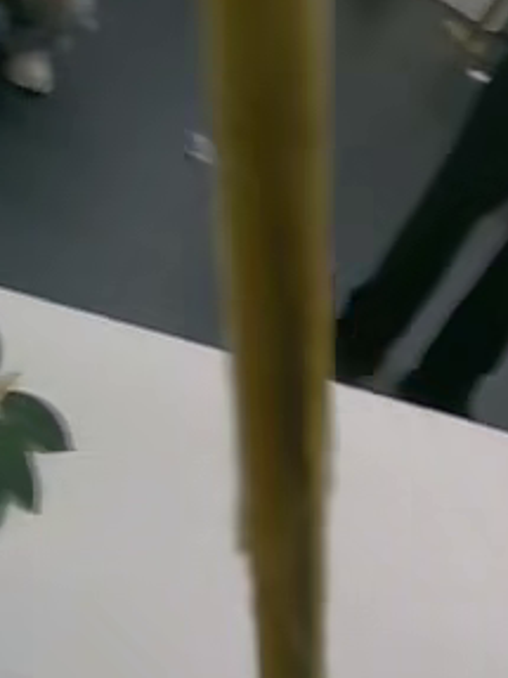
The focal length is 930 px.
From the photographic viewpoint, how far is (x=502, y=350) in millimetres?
2056

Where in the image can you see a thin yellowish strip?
(270, 287)

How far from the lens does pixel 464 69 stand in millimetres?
5278

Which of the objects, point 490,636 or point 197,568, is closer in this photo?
point 197,568

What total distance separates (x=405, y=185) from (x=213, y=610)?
3112 mm

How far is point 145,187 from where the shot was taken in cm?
240.1

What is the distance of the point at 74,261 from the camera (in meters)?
2.01

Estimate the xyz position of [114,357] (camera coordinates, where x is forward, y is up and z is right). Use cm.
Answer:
(59.0, -1.3, -8.7)

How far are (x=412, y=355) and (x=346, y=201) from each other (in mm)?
802

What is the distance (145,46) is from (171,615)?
2.84 m

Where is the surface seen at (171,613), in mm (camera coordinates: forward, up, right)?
(459, -139, -42)

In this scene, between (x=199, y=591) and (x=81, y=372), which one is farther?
(x=81, y=372)

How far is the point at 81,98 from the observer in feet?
8.43

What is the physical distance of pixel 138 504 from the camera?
1.655 feet

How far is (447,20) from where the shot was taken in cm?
585.7

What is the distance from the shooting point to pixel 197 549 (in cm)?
50.3
